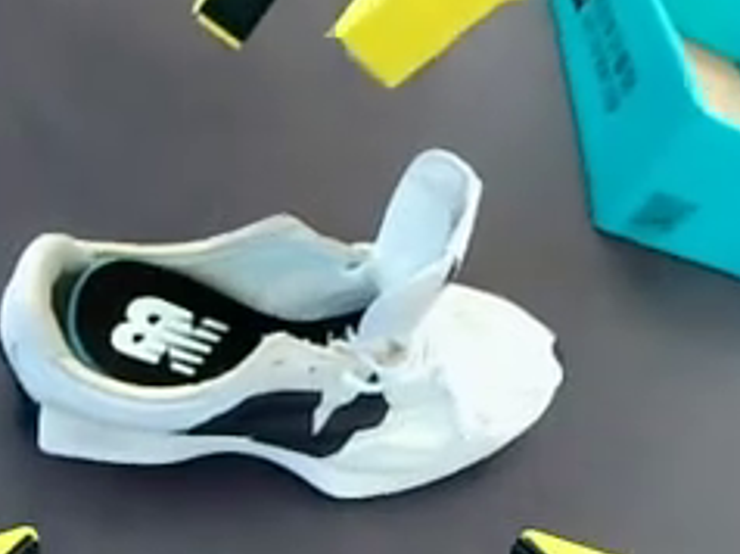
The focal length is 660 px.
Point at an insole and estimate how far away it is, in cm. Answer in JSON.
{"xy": [157, 331], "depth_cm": 28.7}
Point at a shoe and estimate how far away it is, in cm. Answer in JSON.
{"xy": [287, 347], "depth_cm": 24.8}
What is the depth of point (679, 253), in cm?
45.8
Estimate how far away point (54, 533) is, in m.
0.305
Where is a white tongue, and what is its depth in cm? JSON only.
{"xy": [433, 206], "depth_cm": 25.6}
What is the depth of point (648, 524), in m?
0.355
